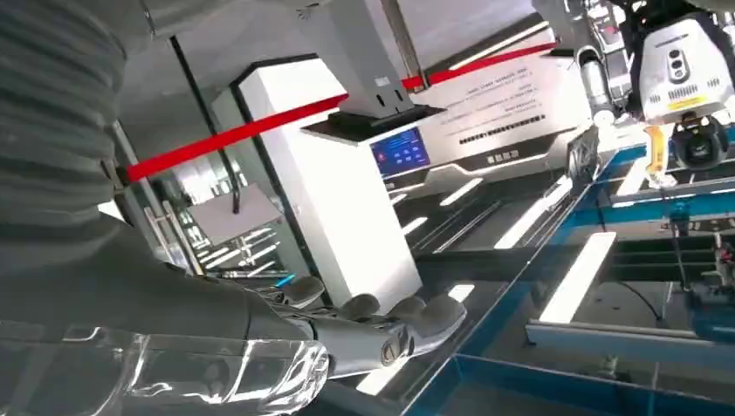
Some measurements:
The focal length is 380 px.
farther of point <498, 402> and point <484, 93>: point <484, 93>
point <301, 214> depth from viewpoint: 3.61 meters
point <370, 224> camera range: 3.76 meters
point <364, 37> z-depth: 1.33 meters
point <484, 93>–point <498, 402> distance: 5.70 meters
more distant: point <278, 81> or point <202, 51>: point <278, 81>
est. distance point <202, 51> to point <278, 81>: 0.83 meters
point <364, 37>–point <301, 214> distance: 2.45 meters
